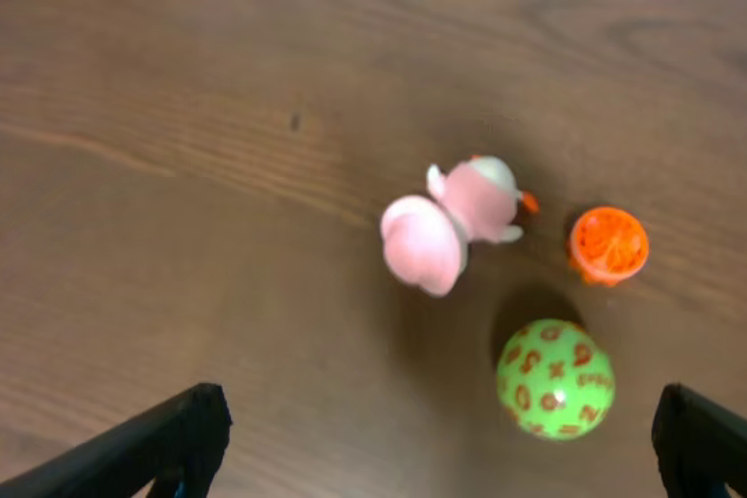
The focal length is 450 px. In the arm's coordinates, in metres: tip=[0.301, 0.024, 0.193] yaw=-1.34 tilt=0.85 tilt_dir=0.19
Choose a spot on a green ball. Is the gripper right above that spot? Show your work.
Green ball: pixel (555, 367)
Going straight down, the gripper lands at: (415, 427)
Error right in the picture ≈ 0.071 m
Error up in the picture ≈ 0.028 m
Picture right, in the arm's axes = (cos(yaw), sin(yaw)) = (cos(-1.34), sin(-1.34)) = (0.229, -0.973)
Picture up, in the arm's axes = (-sin(yaw), cos(yaw)) = (0.973, 0.229)
Move = error right × picture right + error up × picture up = 0.071 × (0.229, -0.973) + 0.028 × (0.973, 0.229) = (0.044, -0.063) m
New position = tip + move = (0.301, 0.024) + (0.044, -0.063) = (0.345, -0.039) m
Length of the move = √(0.044² + (-0.063)²) = 0.077 m
Lined up (within 0.02 m)? 0.077 ≥ 0.02, so no
